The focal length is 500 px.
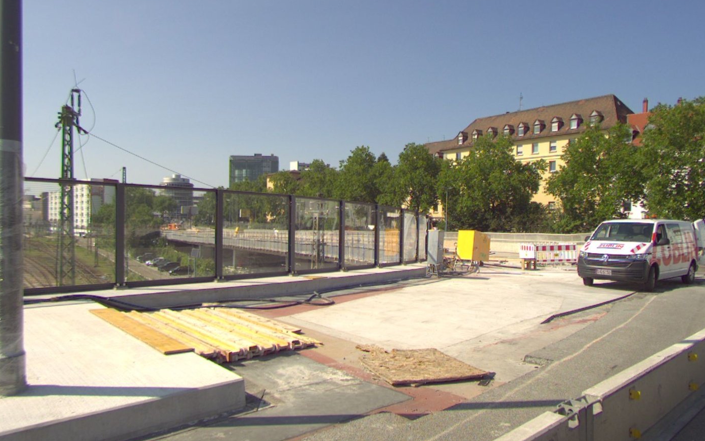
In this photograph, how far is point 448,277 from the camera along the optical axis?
15349 mm

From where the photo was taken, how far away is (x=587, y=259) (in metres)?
14.7

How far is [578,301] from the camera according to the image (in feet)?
37.8

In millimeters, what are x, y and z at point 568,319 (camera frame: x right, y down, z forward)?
(3782, 1683, 9066)

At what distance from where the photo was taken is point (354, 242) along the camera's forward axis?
1625 inches

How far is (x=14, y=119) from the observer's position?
12.3 feet

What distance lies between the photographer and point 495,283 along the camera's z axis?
14247 mm

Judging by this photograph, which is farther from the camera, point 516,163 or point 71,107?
point 516,163

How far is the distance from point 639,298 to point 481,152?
69752 mm

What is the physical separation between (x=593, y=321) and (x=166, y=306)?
288 inches

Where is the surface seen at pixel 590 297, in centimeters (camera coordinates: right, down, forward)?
(557, 175, 1214)

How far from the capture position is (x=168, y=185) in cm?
936

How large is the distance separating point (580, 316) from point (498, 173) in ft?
220

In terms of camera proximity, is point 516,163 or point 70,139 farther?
point 516,163

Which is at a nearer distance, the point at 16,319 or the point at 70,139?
the point at 16,319

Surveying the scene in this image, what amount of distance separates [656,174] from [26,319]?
63687 millimetres

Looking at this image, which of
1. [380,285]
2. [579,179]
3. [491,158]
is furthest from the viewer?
[491,158]

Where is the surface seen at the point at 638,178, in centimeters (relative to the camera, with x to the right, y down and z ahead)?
(3302, -463, 6037)

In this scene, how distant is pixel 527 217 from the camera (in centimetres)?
7275

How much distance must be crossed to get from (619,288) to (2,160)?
14.8m

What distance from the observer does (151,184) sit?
9156mm

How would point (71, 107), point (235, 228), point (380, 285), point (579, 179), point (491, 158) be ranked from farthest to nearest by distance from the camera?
1. point (491, 158)
2. point (235, 228)
3. point (579, 179)
4. point (71, 107)
5. point (380, 285)

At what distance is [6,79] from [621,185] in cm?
6708
